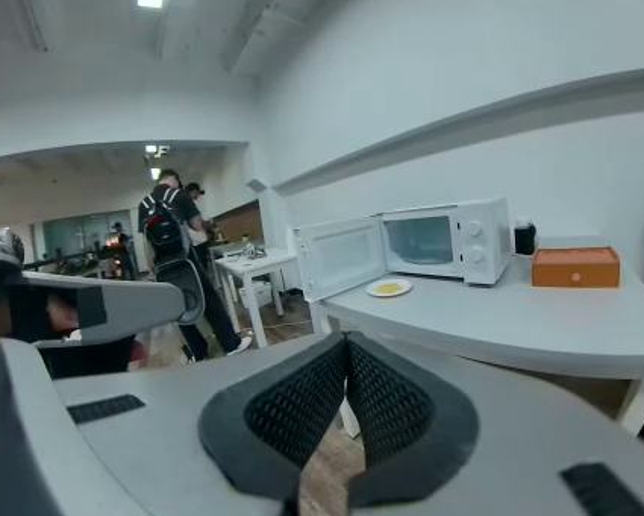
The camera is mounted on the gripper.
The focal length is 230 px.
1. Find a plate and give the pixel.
(x=388, y=289)
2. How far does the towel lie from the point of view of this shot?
No towel in view
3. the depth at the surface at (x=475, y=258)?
587 mm
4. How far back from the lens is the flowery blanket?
No flowery blanket in this image
